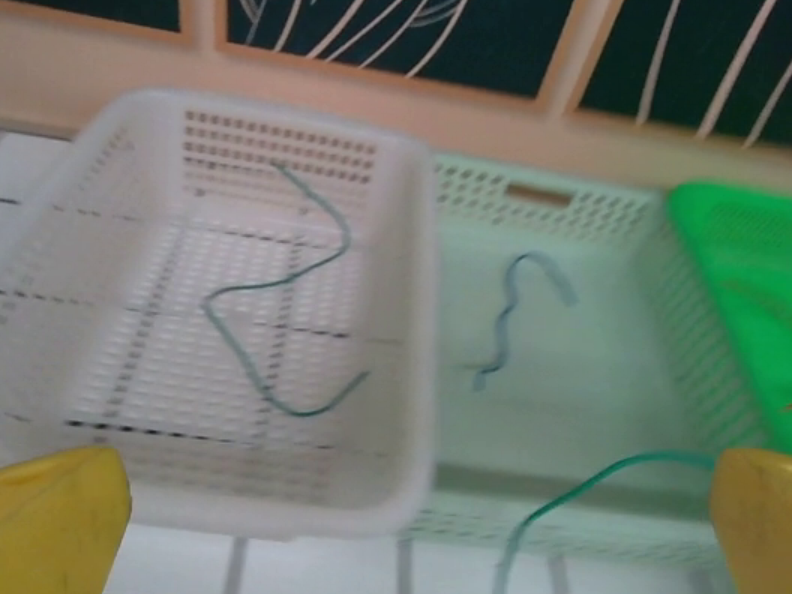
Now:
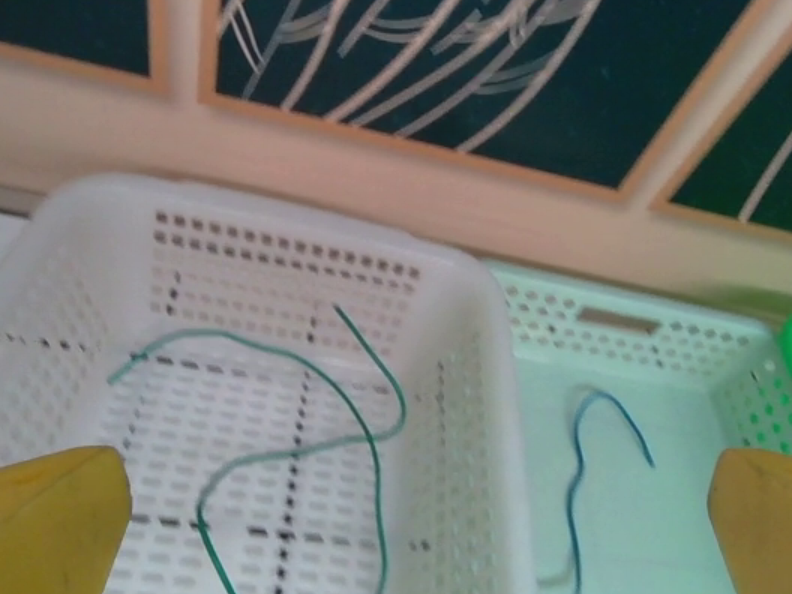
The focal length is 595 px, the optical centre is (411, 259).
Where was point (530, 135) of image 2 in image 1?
[458, 58]
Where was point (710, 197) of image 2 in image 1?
[611, 99]
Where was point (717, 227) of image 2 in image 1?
[623, 131]
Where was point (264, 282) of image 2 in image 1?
[264, 165]
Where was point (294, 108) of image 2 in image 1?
[283, 50]
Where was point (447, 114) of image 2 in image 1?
[394, 45]
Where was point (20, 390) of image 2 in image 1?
[98, 217]
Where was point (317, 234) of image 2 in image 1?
[299, 123]
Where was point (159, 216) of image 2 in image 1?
[188, 114]
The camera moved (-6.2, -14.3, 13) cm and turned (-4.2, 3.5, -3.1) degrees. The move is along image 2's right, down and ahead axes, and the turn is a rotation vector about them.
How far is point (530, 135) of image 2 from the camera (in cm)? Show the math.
In image 1: (458, 58)
Lens distortion: small
Without the rotation = (458, 58) rotated by (4.2, -3.5, 3.1) degrees = (435, 11)
Shift in y = 11 - 135 = -124 px
Pixels from centre = 11 - 259 = -248 px
Depth = (focal length × move down - pixels from centre × move ahead) / shift = (595 × (-14.3) - (-248) × 13) / (-124) = (-8508.5 - (-3224)) / (-124) = -5284.5 / (-124) = 42.6 cm
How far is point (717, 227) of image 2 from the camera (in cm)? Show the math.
In image 1: (623, 131)
Lens distortion: small
Without the rotation = (623, 131) rotated by (4.2, -3.5, 3.1) degrees = (594, 98)
Shift in y = 98 - 227 = -129 px
Pixels from centre = 98 - 259 = -161 px
Depth = (focal length × move down - pixels from centre × move ahead) / shift = (595 × (-14.3) - (-161) × 13) / (-129) = (-8508.5 - (-2093)) / (-129) = -6415.5 / (-129) = 49.7 cm
